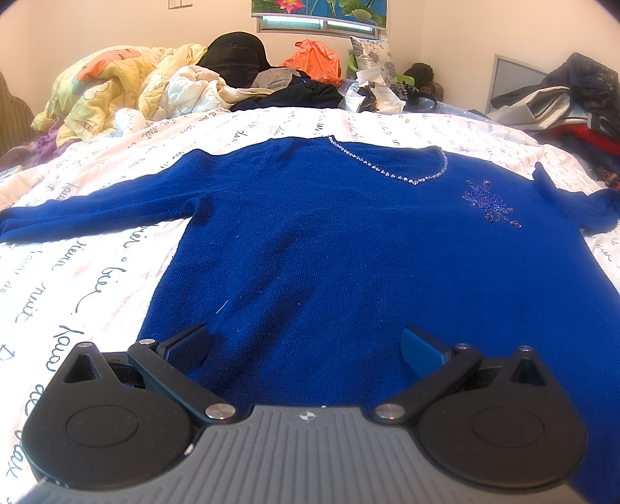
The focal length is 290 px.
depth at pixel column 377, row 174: 12.3 inches
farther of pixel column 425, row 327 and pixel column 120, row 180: Pixel column 120, row 180
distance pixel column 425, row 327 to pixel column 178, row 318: 5.5 inches
